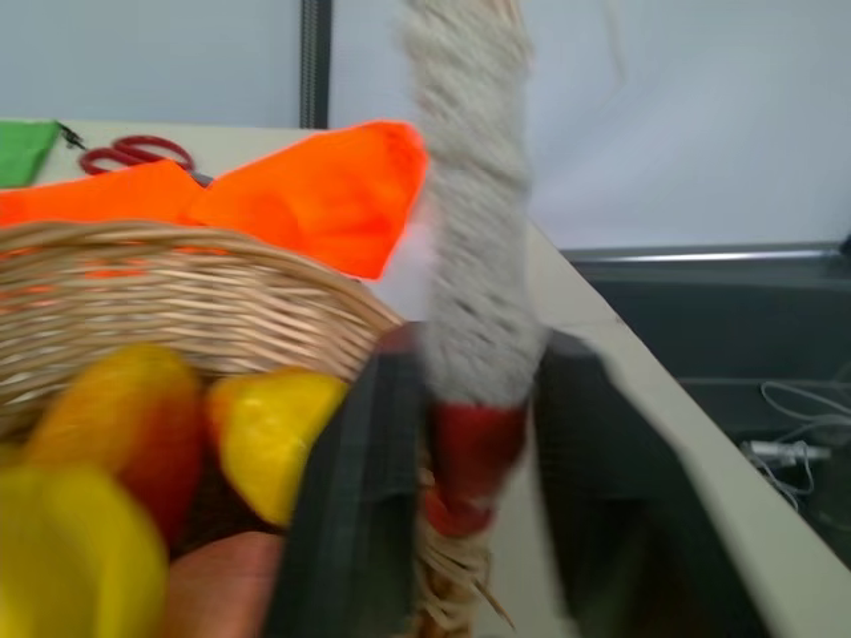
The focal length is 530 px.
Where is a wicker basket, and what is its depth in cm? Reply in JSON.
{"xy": [174, 299], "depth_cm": 21.0}
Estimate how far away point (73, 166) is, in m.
0.485
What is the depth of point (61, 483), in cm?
11.5
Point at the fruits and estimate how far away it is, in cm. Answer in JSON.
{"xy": [273, 431], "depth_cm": 16.9}
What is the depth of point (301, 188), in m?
0.405
